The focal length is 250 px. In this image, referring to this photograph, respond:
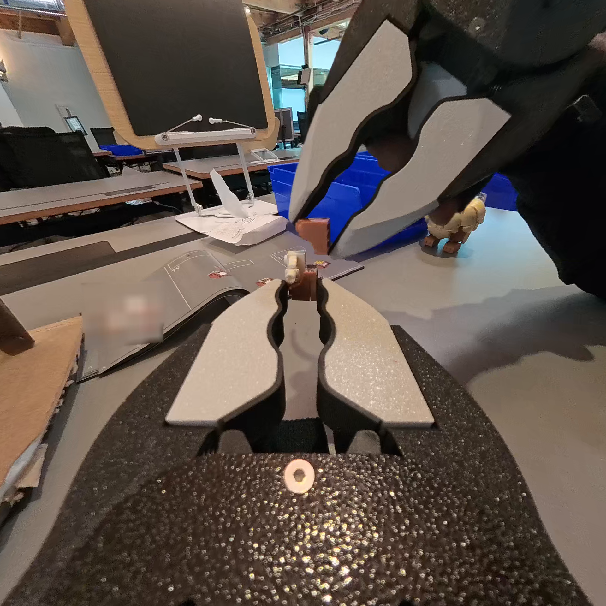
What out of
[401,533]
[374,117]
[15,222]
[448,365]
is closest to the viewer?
[401,533]

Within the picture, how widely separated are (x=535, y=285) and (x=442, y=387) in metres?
0.360

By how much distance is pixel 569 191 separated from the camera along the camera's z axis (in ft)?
0.624

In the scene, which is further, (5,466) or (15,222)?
(15,222)

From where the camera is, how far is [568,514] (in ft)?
0.454

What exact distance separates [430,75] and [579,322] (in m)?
0.294

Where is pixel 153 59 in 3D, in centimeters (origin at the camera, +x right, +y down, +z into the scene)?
(-27.3, -44.5, 46.4)

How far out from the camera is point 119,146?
3246 millimetres

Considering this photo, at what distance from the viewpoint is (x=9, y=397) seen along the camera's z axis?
20.6cm

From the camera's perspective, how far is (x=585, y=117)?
15.1 cm

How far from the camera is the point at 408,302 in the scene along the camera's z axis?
0.301 metres

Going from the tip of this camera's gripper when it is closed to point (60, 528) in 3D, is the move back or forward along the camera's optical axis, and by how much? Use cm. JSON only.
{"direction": "back", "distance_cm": 9.8}

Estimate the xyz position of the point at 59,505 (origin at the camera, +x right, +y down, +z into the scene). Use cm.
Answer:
(-14.3, 11.9, 14.9)

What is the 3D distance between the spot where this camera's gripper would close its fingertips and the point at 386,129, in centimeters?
10.5

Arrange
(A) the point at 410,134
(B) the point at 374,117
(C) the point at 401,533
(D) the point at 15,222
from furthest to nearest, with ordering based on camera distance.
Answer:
(D) the point at 15,222, (A) the point at 410,134, (B) the point at 374,117, (C) the point at 401,533

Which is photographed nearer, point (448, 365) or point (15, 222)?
point (448, 365)

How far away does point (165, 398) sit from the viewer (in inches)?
2.65

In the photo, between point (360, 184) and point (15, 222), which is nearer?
point (360, 184)

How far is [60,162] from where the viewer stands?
196.2 cm

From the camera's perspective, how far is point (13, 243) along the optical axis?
1239mm

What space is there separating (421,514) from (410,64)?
15.7 centimetres

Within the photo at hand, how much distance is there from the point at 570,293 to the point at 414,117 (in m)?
0.322

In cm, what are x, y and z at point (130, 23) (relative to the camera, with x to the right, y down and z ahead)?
(-29.9, -48.3, 43.9)

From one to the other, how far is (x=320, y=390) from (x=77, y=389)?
246 millimetres

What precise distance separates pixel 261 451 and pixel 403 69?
22.2 centimetres

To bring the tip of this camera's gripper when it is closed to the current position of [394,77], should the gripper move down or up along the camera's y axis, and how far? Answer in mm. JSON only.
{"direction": "up", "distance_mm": 89}

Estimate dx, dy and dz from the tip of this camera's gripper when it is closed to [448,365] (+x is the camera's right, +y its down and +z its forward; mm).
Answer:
(129, 66, 81)
